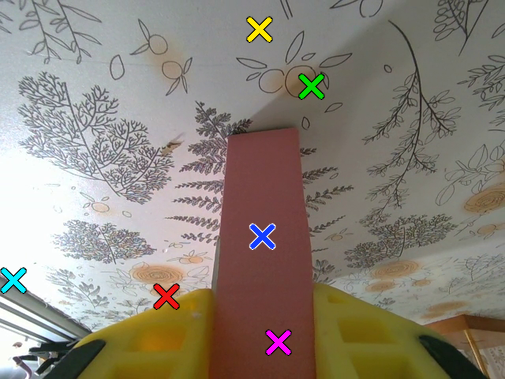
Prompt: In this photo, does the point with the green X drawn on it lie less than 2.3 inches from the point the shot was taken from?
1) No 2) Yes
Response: 1) No

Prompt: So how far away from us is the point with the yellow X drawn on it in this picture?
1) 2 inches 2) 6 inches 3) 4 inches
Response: 3) 4 inches

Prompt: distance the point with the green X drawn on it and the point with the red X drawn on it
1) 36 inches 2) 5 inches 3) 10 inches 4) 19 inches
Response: 3) 10 inches

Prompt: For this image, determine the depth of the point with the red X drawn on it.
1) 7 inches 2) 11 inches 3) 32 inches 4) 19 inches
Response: 2) 11 inches

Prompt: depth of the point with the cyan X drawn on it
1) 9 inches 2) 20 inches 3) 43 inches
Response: 1) 9 inches

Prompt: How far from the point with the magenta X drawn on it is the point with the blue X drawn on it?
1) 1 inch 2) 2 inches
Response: 1) 1 inch

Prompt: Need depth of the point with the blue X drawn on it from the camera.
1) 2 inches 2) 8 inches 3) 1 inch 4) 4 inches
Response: 4) 4 inches

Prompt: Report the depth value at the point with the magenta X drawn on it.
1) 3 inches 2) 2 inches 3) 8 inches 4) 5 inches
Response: 1) 3 inches

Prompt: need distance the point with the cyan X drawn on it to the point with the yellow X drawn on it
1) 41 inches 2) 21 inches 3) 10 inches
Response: 3) 10 inches

